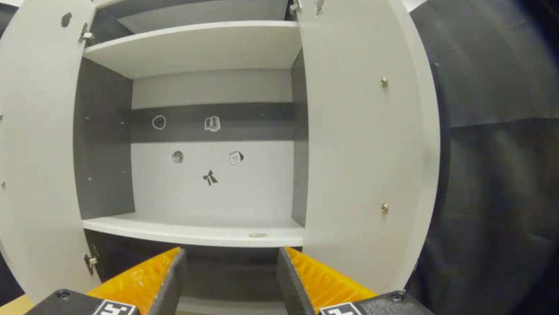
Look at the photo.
Is pixel <339, 205> farther from the camera than pixel <211, 65>? Answer yes or no. No
does the camera sit more than 1 meter from pixel <151, 95>
Answer yes or no. No
Say which is more distant from the camera: pixel <269, 123> or pixel <84, 231>. Pixel <269, 123>
Camera-to-pixel <225, 209> range? Approximately 0.639 meters
